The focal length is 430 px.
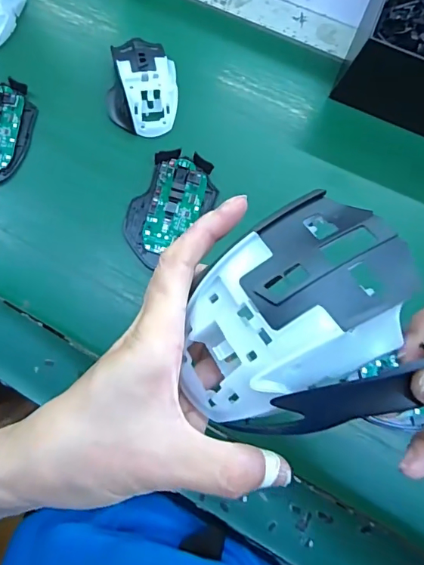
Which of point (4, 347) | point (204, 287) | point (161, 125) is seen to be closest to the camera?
point (204, 287)

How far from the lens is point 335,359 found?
18.6cm

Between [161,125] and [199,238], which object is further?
[161,125]

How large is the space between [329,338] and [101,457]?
9.9 centimetres

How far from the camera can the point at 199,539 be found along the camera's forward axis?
42.0cm

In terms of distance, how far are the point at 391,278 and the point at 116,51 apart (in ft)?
1.197

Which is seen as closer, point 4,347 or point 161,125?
point 4,347

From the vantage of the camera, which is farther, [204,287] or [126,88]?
[126,88]

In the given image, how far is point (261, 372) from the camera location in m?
0.187

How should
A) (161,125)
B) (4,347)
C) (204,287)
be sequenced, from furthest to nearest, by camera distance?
(161,125) > (4,347) > (204,287)

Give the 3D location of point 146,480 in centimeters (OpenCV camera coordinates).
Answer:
(-2.8, 7.3, 18.3)

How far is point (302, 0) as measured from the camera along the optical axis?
0.486 meters

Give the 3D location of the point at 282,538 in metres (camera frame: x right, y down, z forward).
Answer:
(0.044, 0.177, 0.370)

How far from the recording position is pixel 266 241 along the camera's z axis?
194 mm

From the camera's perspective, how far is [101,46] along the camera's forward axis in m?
0.433

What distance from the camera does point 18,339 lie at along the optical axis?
36.0cm

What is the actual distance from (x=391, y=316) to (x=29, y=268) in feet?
0.961

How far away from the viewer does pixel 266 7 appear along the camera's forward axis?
0.476 m

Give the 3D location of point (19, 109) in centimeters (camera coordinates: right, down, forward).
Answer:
(-19.6, -17.5, 38.8)

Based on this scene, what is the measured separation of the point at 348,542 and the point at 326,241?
0.277 meters

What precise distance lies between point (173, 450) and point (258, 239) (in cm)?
9.2

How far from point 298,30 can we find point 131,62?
21.0 centimetres

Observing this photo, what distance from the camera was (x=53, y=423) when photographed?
18.8 centimetres
